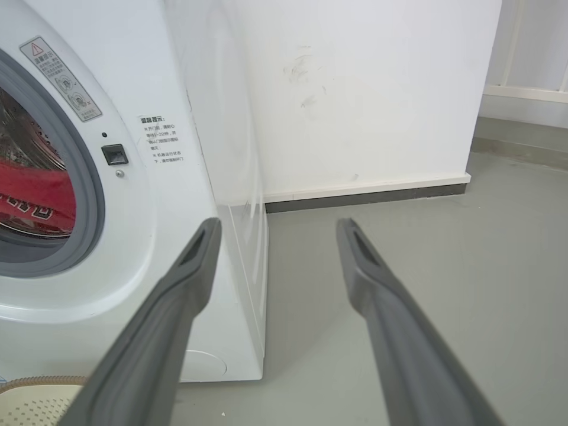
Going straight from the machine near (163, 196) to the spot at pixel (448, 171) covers 95.9 centimeters.
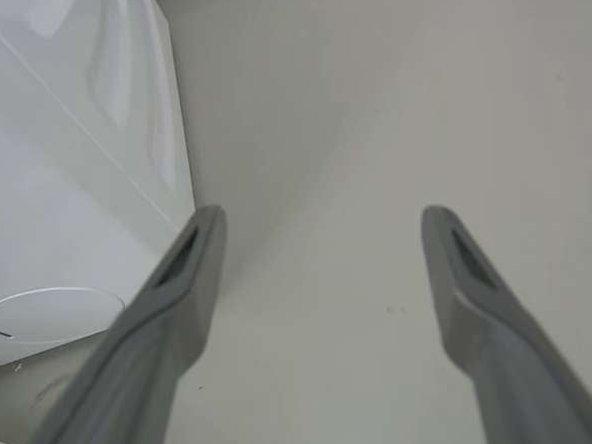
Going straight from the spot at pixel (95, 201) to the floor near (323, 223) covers 26.0 centimeters.
